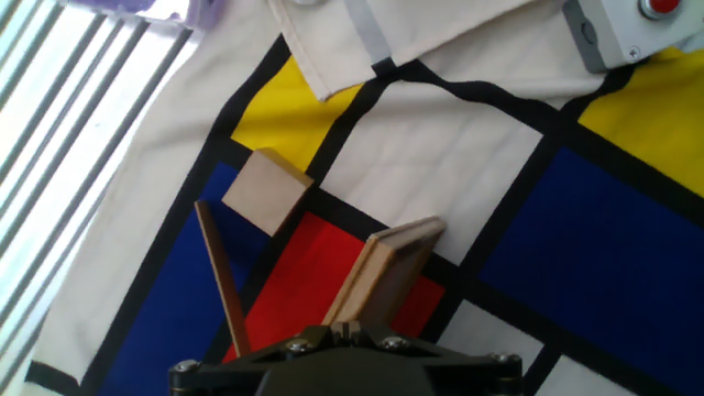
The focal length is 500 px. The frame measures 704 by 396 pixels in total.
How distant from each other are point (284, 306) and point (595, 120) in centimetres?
36.7

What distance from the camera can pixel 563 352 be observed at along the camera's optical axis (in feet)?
1.712

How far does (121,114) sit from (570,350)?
1.721 ft

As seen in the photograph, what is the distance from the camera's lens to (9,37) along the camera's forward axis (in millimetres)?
507

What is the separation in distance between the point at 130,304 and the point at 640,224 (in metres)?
0.536

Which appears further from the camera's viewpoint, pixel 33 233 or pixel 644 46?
pixel 33 233

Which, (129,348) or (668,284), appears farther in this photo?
(129,348)

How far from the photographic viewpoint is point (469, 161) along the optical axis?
499 millimetres

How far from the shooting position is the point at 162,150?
508 millimetres

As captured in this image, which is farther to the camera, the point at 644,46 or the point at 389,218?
the point at 389,218

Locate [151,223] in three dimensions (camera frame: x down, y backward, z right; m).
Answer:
(0.032, -0.523, -0.214)

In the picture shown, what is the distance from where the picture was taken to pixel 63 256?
0.536 metres

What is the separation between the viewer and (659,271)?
19.90 inches

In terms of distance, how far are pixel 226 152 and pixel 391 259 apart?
298mm

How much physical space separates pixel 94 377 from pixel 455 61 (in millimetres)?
513

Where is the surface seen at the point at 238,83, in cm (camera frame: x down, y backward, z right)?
(-10.9, -49.2, -11.6)

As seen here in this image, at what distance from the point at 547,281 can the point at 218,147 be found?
0.363 meters

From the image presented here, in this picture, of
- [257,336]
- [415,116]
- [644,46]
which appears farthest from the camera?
[257,336]

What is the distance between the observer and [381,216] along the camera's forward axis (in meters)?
0.510

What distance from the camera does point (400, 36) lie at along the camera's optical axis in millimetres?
464

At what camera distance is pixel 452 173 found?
502mm

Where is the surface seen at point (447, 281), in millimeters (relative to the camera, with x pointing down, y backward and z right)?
(91, -517, 96)

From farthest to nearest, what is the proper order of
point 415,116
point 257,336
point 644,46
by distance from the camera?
point 257,336
point 415,116
point 644,46
